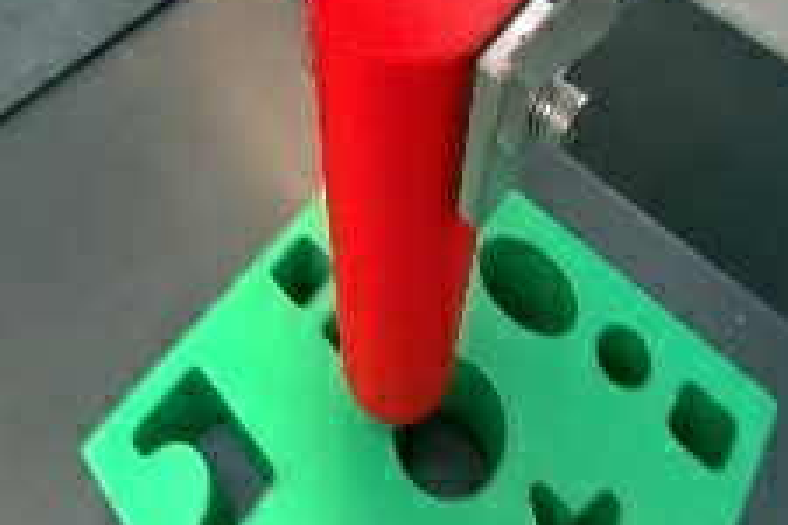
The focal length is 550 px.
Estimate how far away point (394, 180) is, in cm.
13.1
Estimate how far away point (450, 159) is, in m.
0.13
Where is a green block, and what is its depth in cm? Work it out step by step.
Location: (621, 456)
Opposite edges: (92, 435), (768, 435)
Span in the image = 768 − 92 = 676 px
Actual span ≈ 30.6 cm
Distance = focal length × actual span / span in the image = 550 × 30.6 / 676 = 24.9 cm
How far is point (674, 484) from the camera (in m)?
0.23
